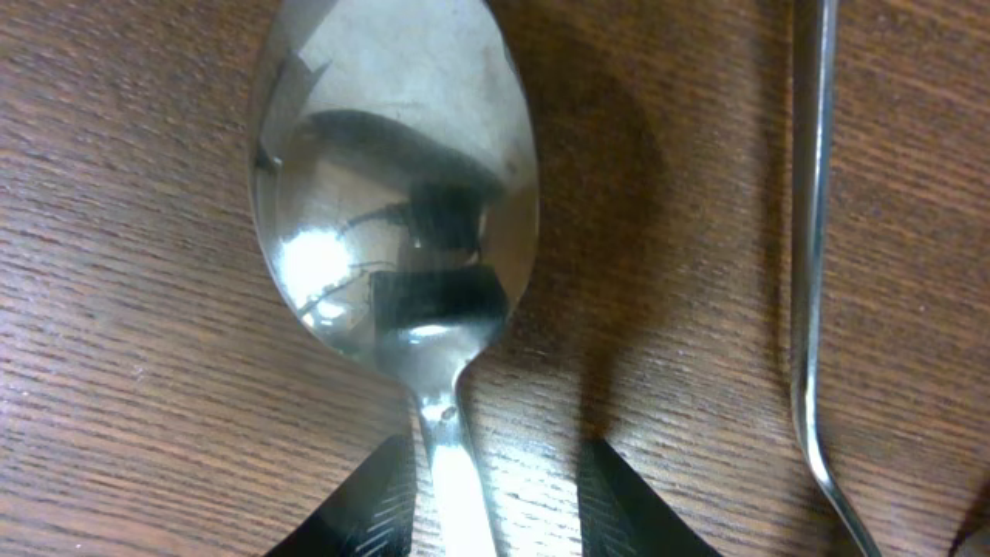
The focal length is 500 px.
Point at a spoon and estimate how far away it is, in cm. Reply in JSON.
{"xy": [393, 172], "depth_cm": 7.0}
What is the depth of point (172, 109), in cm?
8.3
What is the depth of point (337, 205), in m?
0.07
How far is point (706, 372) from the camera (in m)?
0.09
